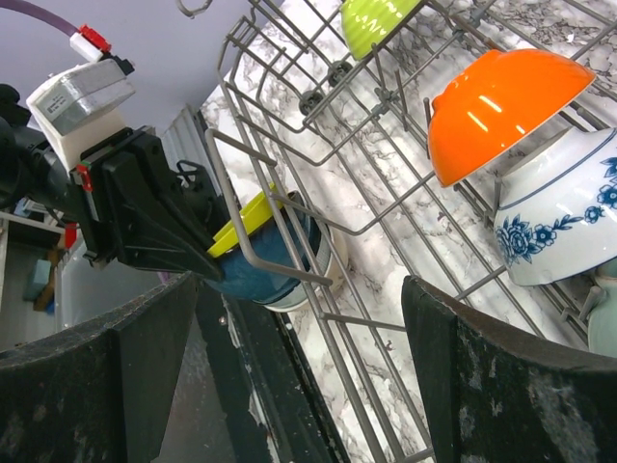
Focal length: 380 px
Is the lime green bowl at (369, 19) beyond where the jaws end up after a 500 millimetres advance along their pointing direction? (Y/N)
N
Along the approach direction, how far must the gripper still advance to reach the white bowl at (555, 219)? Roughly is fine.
Around 50 millimetres to go.
